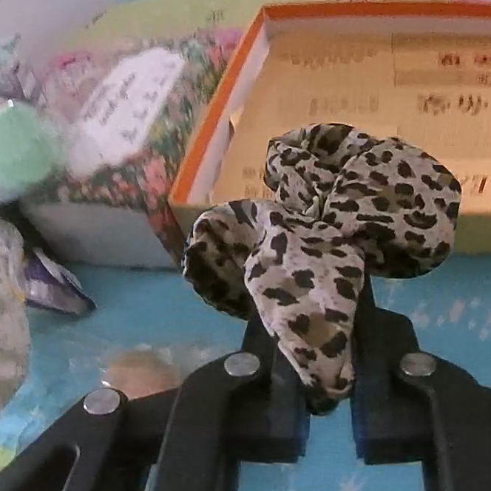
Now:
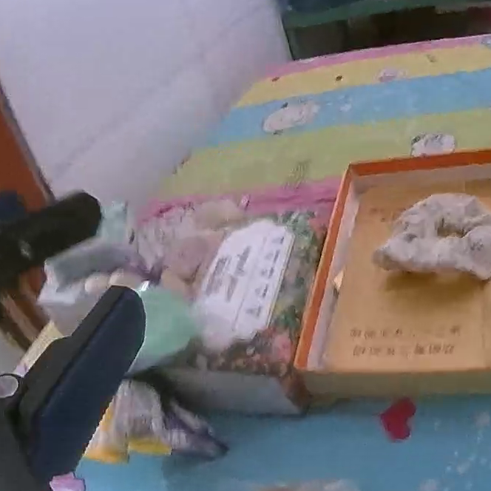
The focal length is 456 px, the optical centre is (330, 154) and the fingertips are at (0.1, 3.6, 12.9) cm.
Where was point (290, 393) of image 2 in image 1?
[162, 235]
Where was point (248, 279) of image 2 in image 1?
[128, 103]
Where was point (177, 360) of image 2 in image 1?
[39, 192]
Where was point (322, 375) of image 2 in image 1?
[199, 211]
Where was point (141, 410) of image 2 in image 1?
out of view
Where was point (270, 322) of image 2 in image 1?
[145, 146]
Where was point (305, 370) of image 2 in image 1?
[183, 206]
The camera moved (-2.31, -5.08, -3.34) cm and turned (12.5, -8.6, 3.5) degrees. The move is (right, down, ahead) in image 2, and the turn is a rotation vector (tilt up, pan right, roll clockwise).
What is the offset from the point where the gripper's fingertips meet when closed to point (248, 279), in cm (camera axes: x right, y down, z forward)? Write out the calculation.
Same point in image 1: (128, 103)
Lens distortion: too large to triangulate
Depth ≈ 28.5 cm
Right of the camera ≈ -5.4 cm
Down from the camera ≈ 8.1 cm
From the fingertips = (right, down, depth) − fingertips = (-5.4, 8.1, 28.5) − (0.1, 3.6, 12.9) = (-5.5, 4.5, 15.6) cm
Between the fingers? no
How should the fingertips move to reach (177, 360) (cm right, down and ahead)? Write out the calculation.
Same point in image 1: (39, 192)
Lens distortion: too large to triangulate
Depth ≈ 24.1 cm
Right of the camera ≈ -9.1 cm
Down from the camera ≈ 12.3 cm
From the fingertips = (right, down, depth) − fingertips = (-9.1, 12.3, 24.1) − (0.1, 3.6, 12.9) = (-9.2, 8.7, 11.2) cm
Between the fingers? no
